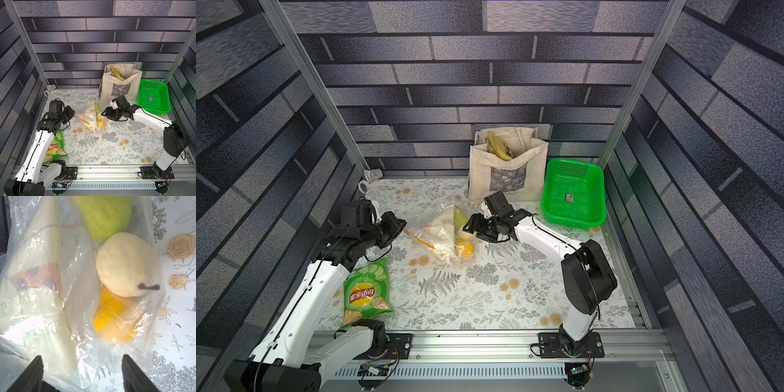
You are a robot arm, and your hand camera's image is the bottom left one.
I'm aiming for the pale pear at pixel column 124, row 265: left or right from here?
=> Right.
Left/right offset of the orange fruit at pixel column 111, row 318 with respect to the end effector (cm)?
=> 3.7 centimetres right.
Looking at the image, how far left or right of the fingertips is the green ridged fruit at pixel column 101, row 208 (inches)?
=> 0.9 inches right.
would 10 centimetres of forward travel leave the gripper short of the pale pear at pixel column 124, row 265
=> No.
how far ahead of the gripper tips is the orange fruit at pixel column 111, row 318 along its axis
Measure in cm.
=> About 6.1 centimetres.
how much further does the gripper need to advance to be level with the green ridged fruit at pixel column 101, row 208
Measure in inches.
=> About 4.4 inches.
